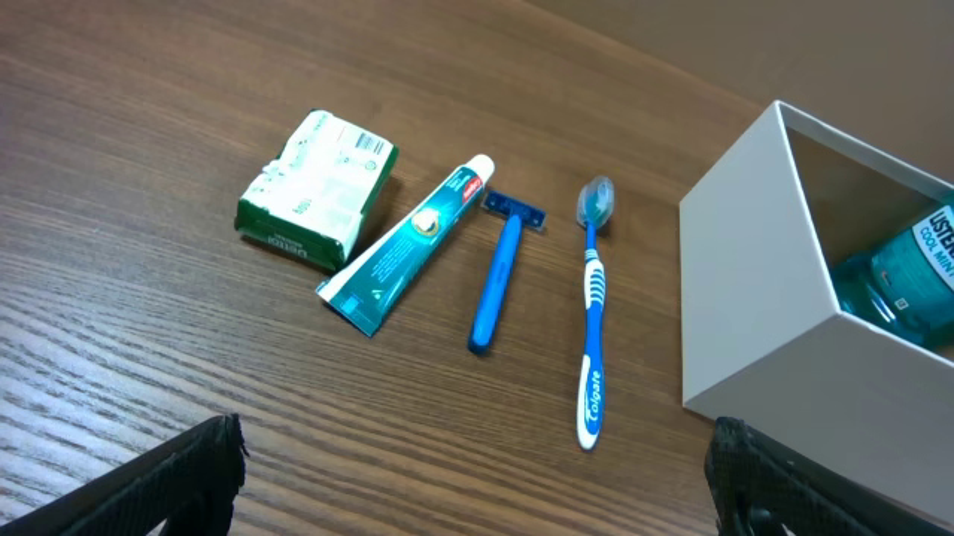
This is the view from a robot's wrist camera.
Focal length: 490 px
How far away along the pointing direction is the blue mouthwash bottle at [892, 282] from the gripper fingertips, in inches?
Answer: ~8.5 inches.
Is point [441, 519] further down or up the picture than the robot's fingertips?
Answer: Down.
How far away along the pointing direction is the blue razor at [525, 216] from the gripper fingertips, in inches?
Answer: ~8.8 inches.
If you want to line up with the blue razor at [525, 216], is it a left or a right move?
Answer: Right.
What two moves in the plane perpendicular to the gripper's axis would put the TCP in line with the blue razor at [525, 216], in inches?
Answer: Right 1.2 inches, down 1.3 inches.
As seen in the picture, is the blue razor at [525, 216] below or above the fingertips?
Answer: Above.
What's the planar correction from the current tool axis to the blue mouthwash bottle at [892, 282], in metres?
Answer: Right 0.279 metres, down 0.077 metres.
